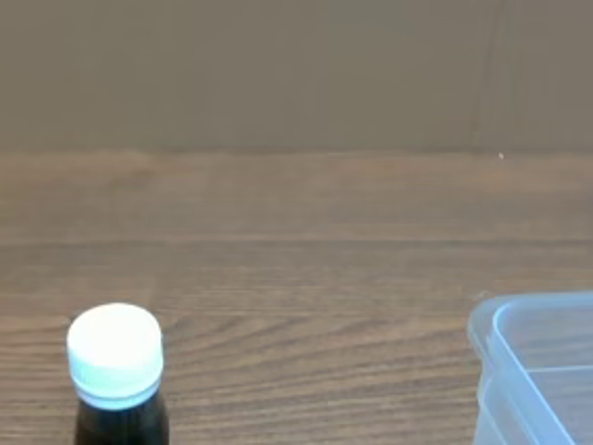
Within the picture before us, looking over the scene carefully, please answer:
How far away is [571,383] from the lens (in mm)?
276

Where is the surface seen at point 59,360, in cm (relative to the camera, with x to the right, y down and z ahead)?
(-12.8, 7.5, 35.2)

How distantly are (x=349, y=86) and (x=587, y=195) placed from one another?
0.683 feet

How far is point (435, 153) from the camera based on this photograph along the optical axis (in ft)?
2.070

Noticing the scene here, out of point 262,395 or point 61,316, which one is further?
point 61,316

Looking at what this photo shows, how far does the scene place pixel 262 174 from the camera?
572 mm

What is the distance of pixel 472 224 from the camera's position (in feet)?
1.703

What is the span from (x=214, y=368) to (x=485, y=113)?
1.251ft

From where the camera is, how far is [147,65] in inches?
22.38

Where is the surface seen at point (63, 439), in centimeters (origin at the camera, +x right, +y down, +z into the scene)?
(-10.9, 10.2, 30.4)

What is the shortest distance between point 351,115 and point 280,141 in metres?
0.065

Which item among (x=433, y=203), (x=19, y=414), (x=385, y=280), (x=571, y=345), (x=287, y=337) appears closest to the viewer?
(x=571, y=345)

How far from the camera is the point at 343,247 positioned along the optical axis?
47.7 centimetres

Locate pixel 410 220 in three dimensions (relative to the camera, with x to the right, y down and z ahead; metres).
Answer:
(0.082, -0.001, 0.520)

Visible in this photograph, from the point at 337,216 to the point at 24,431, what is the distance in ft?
0.929

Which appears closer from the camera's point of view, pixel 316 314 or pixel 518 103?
pixel 316 314

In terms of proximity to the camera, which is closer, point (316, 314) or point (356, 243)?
point (316, 314)

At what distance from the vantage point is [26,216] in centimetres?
48.7

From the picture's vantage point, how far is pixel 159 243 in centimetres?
46.6

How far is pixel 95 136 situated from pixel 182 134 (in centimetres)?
7.9

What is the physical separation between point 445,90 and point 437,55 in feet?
0.109

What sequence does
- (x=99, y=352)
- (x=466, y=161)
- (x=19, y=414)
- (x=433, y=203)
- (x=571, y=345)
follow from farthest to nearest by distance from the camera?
(x=466, y=161), (x=433, y=203), (x=19, y=414), (x=571, y=345), (x=99, y=352)

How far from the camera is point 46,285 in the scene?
0.413 meters
